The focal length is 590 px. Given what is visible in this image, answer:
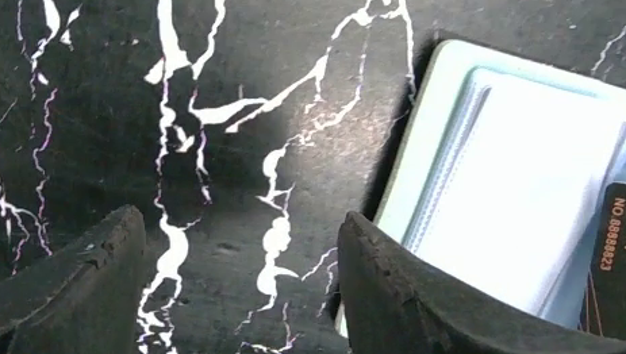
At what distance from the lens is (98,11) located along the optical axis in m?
0.154

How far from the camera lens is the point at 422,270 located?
0.105m

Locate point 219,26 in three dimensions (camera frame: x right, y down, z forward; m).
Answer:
(-0.027, -0.043, 0.163)

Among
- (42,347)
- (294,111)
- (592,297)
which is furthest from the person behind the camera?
(592,297)

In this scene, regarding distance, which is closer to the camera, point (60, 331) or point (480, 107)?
point (60, 331)

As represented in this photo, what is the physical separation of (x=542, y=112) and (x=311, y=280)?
91mm

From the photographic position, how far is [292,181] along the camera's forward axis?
0.186 m

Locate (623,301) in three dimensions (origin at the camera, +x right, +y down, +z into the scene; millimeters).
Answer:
(97, 39, 196)

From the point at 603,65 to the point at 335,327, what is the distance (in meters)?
0.124

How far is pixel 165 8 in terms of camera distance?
0.158 meters

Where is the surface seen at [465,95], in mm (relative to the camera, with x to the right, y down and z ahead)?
(47, -26, 187)

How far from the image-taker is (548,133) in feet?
0.618

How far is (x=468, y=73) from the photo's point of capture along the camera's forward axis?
0.604ft

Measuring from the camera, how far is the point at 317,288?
0.203m

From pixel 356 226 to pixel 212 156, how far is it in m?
0.062

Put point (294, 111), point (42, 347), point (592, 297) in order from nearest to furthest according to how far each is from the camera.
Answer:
1. point (42, 347)
2. point (294, 111)
3. point (592, 297)

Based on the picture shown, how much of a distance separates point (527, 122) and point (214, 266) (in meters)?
0.109

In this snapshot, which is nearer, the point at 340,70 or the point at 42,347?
the point at 42,347

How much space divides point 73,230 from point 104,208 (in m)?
0.012

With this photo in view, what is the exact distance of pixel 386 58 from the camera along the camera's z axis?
178 millimetres

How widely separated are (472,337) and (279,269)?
12.8cm

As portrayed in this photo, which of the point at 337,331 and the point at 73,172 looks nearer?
the point at 73,172

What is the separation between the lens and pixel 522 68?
18.7 centimetres
